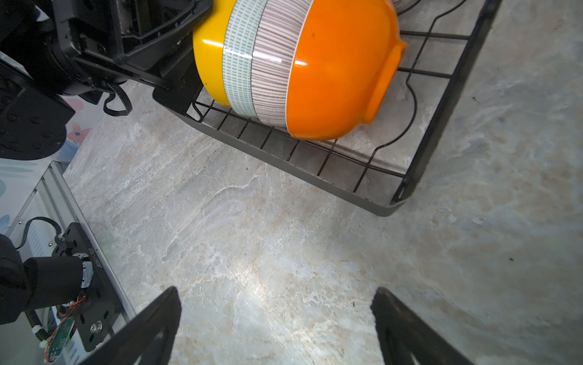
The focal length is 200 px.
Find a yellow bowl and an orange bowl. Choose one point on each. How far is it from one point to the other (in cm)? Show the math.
Yellow bowl: pixel (209, 33), depth ≈ 16.0 cm
Orange bowl: pixel (351, 48), depth ≈ 13.3 cm
Gap in the image plane ≈ 10.5 cm
Depth gap = 16.0 - 13.3 = 2.7 cm
Distance = √(gap in the image plane² + depth gap²) = √(10.5² + 2.7²) = 10.8 cm
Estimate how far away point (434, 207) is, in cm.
17.6
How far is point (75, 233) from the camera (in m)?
0.352
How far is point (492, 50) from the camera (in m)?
0.188
